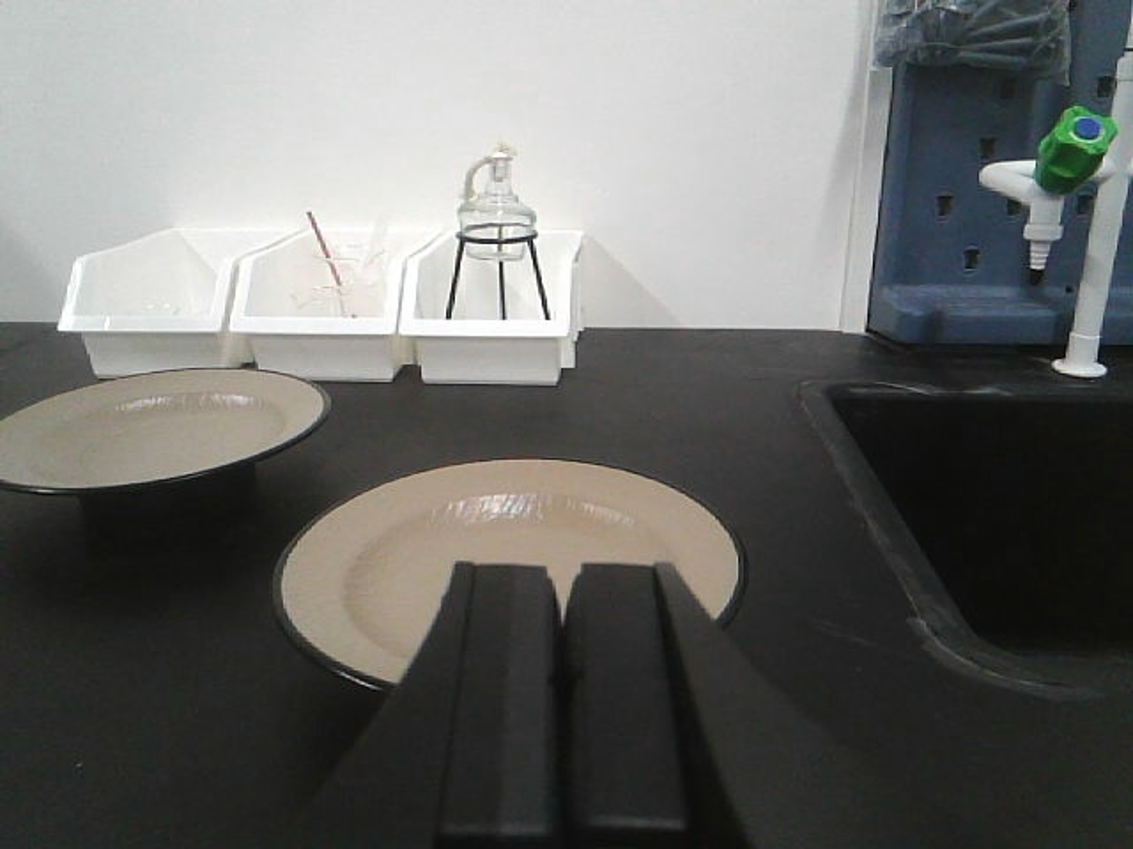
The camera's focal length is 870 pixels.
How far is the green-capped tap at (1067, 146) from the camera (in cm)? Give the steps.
True size ≈ 3.8 cm
Endpoints: (1048, 134), (1097, 167)
Apparent size = √((1097 − 1048)² + (167 − 134)²) = 59 px
Distance = focal length × true size ÷ apparent size = 870 × 3.8 ÷ 59 = 56.0 cm
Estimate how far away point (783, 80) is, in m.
0.91
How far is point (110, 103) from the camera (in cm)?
97.0
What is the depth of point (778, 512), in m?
0.57
